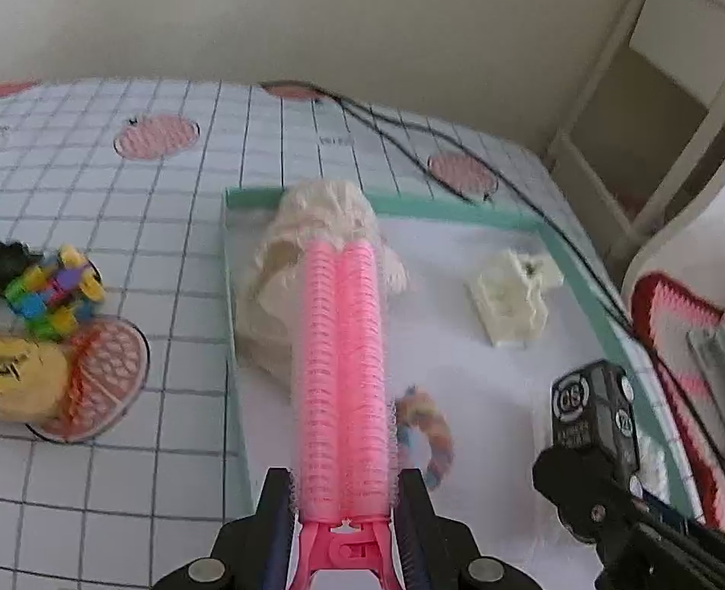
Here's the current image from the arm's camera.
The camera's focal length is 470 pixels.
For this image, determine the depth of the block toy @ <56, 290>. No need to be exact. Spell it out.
One hundred seventy-three millimetres
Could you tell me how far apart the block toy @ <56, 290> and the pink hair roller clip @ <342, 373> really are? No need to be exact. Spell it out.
One hundred forty-two millimetres
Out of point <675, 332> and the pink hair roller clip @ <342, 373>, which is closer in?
The pink hair roller clip @ <342, 373>
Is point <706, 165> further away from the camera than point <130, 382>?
Yes
